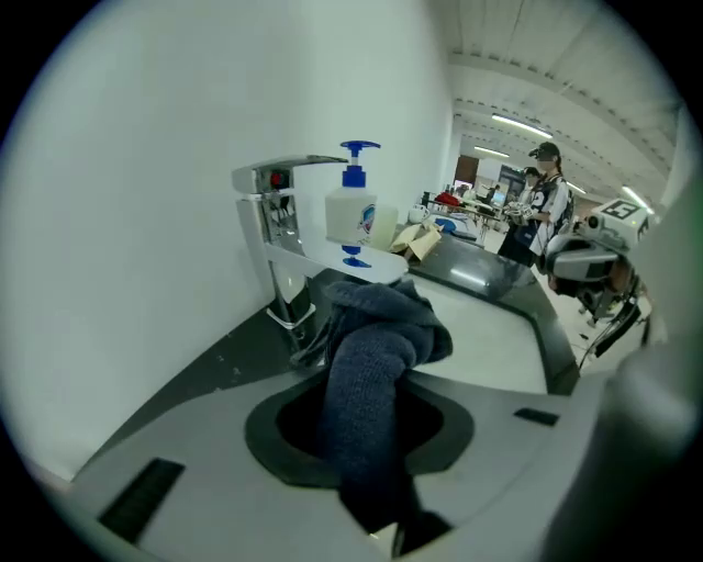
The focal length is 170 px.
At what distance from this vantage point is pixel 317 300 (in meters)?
0.245

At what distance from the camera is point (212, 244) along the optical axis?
154 millimetres

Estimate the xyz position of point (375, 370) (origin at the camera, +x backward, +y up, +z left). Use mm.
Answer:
(-74, -43, -11)

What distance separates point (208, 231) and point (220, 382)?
0.544ft

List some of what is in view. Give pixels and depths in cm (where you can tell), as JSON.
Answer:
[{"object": "bunched cloth", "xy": [380, 334]}, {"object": "faucet", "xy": [274, 225], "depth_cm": 12.7}]

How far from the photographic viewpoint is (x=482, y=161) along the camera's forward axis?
10.033ft

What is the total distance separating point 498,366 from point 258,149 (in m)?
0.420

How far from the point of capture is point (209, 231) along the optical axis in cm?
14.5

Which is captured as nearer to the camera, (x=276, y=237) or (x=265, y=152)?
(x=276, y=237)

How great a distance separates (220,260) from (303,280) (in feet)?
0.354

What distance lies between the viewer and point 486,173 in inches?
124.60

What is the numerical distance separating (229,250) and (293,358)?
0.152 metres

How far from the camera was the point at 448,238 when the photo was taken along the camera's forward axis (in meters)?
0.489

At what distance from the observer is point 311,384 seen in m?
0.075

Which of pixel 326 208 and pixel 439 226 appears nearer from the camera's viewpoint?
pixel 326 208

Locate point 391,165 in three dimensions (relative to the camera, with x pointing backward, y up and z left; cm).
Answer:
(-51.1, 41.9, -13.7)

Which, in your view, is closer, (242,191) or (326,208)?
(242,191)

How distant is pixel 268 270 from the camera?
0.482ft
